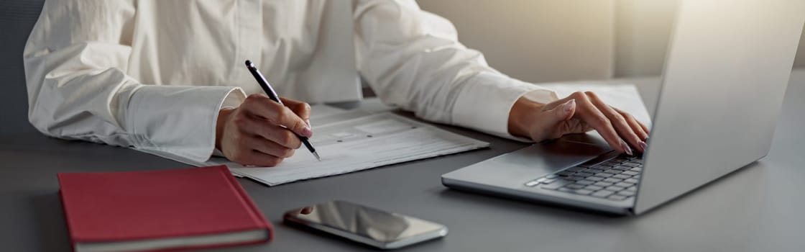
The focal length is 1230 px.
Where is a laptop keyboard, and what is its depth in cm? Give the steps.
Pixel: (596, 178)
Edges: (525, 184), (639, 174)
Span in pixels = sqrt((639 - 525)**2 + (184 - 174)**2) = 114 px
Actual span ~ 9.9 cm
Depth = focal length * actual span / span in pixels = 1230 * 9.9 / 114 = 106.8 cm
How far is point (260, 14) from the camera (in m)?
1.511
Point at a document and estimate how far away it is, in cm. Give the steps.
Pixel: (357, 146)
Edges: (205, 165), (488, 144)
Span in pixels = sqrt((488 - 205)**2 + (165 - 144)**2) = 284 px
Actual span ~ 29.3 cm
Depth = focal length * actual span / span in pixels = 1230 * 29.3 / 284 = 126.9 cm
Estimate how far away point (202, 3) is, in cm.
145.6
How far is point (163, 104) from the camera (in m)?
1.244
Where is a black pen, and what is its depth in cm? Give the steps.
Pixel: (276, 99)
Edges: (246, 60), (320, 160)
Span in pixels = sqrt((320 - 246)**2 + (160 - 60)**2) = 124 px
Actual span ~ 11.9 cm
Depth = focal length * actual span / span in pixels = 1230 * 11.9 / 124 = 118.0 cm
